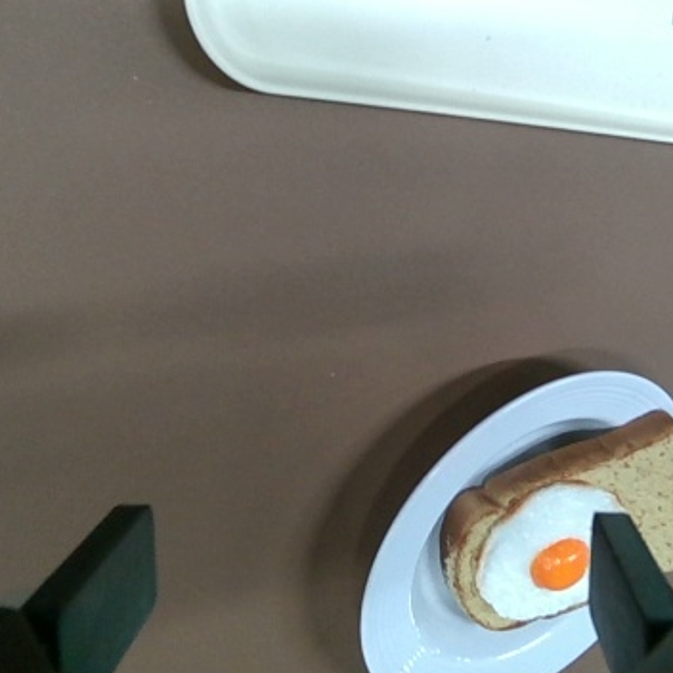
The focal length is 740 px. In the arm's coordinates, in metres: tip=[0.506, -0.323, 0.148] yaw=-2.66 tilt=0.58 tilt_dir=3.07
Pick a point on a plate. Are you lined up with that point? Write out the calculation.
Plate: pixel (444, 656)
Where the gripper would land: (199, 305)
Error right in the image ≈ 0.100 m
Error up in the image ≈ -0.230 m
Image right, in the arm's axes = (cos(yaw), sin(yaw)) = (cos(-2.66), sin(-2.66)) = (-0.886, -0.463)
Image up, in the arm's axes = (-sin(yaw), cos(yaw)) = (0.463, -0.886)
Move = error right × image right + error up × image up = 0.100 × (-0.886, -0.463) + (-0.230) × (0.463, -0.886) = (-0.195, 0.157) m
Goal = tip + move = (0.506, -0.323) + (-0.195, 0.157) = (0.311, -0.166) m
Length of the move = √((-0.195)² + 0.157²) = 0.250 m
Lined up (within 0.02 m)? 0.250 ≥ 0.02, so no
